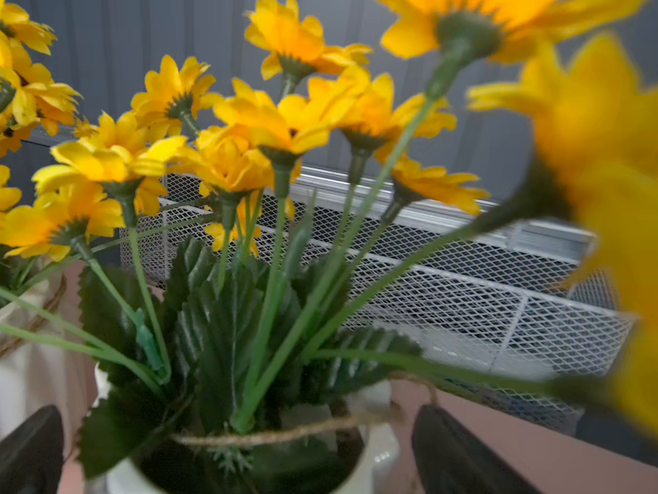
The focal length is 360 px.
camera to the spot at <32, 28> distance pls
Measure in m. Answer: ~0.116 m
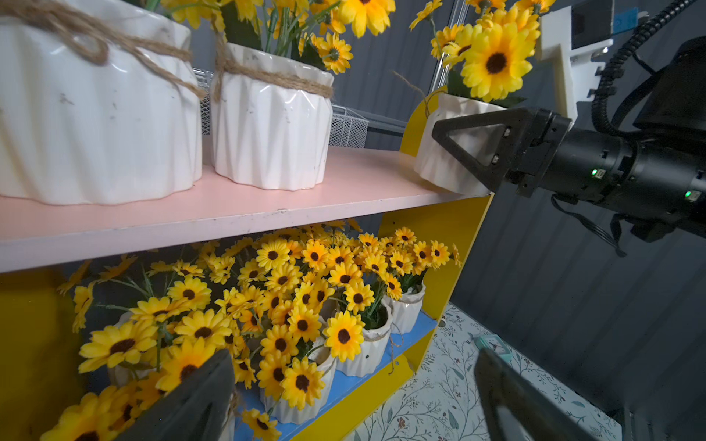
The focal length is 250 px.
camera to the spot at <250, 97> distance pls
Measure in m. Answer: ~0.153 m
